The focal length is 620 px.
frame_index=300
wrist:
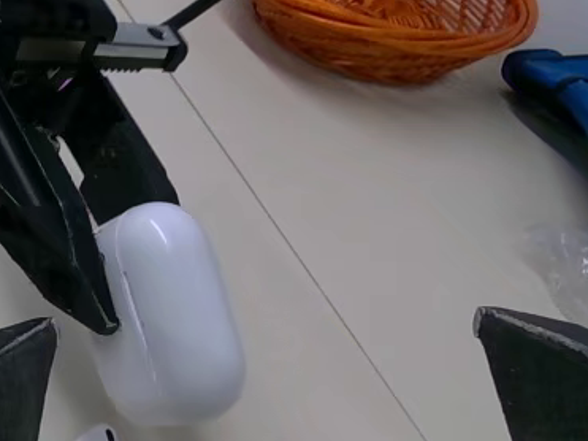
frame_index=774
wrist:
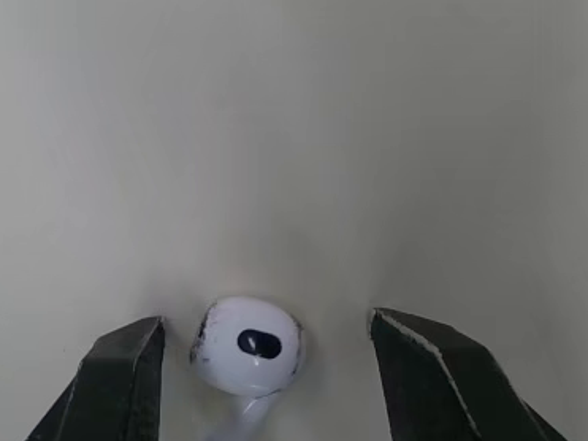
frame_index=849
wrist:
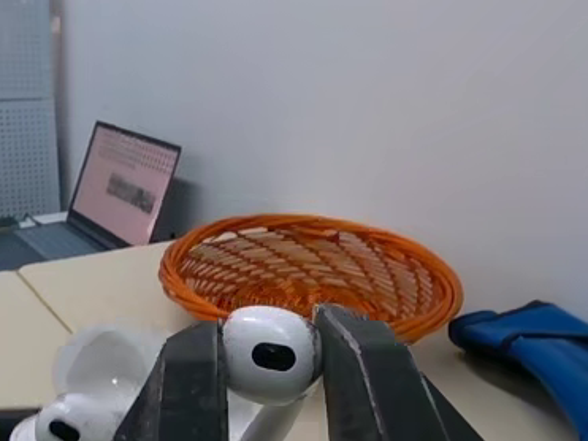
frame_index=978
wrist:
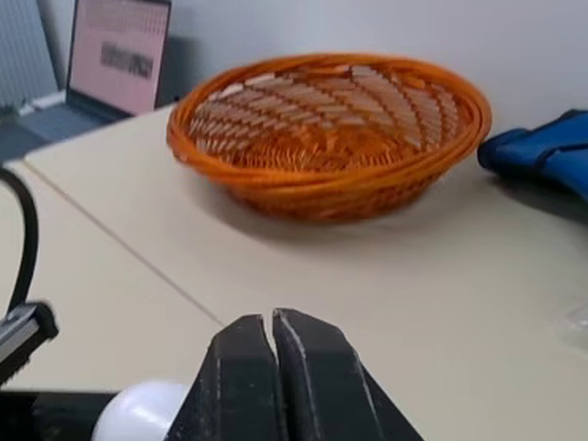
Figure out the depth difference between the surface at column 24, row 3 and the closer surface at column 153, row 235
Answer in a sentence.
I'd say 815 mm.
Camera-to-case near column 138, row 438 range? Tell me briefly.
About 95 mm from the camera.
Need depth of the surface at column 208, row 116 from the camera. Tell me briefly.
About 611 mm from the camera.
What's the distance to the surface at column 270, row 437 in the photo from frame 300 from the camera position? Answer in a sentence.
It's about 279 mm away.
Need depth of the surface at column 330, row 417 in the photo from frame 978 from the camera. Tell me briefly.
Depth: 67 mm.
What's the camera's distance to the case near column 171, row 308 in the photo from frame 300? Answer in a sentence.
The case near column 171, row 308 in the photo from frame 300 sits about 130 mm away.
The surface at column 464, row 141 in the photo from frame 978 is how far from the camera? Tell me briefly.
493 mm from the camera.
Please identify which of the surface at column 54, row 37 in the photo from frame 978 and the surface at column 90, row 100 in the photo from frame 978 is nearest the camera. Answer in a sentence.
The closer one is the surface at column 90, row 100 in the photo from frame 978.
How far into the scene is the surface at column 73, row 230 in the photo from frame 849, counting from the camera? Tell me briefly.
Around 1149 mm.
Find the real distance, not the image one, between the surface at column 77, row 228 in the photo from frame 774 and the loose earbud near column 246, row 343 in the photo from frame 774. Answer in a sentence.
The distance is about 34 mm.
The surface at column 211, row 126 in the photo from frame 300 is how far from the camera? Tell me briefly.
Estimated at 426 mm.
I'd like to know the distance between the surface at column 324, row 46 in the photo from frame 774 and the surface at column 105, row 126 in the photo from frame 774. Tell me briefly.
35 mm or so.
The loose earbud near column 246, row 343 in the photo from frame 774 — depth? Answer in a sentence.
The loose earbud near column 246, row 343 in the photo from frame 774 sits about 94 mm away.
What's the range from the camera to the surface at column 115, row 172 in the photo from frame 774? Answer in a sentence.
It's roughly 97 mm from the lens.
